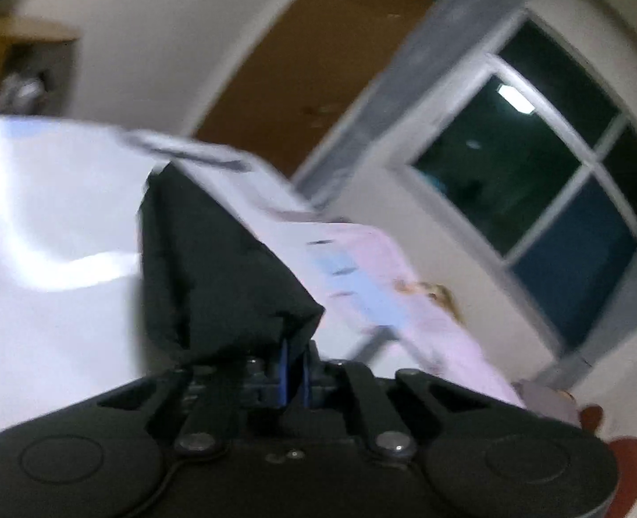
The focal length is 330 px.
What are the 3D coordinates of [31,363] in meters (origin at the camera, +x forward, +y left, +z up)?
(0.116, 0.147, -0.053)

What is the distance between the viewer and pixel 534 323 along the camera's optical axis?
1.57 metres

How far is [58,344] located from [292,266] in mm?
281

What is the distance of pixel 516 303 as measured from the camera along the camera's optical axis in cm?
160.2

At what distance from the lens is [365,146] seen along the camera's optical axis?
1643mm

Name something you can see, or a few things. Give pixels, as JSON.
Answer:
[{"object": "black jacket fabric", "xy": [215, 277]}]

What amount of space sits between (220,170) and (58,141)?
23.6cm

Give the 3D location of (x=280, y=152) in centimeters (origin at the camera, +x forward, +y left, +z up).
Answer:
(179.5, 20.7, 59.9)

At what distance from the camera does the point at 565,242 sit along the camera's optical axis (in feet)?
4.84

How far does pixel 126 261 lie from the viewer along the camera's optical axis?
0.21 meters

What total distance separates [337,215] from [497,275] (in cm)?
95.7

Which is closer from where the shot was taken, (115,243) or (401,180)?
(115,243)

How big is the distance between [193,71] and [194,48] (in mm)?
170

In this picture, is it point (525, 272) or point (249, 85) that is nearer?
point (525, 272)

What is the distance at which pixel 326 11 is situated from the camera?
158.0 cm

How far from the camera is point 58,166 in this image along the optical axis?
21.9 cm

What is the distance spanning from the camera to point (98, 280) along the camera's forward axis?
0.614 feet

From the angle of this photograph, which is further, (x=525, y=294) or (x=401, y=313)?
(x=525, y=294)
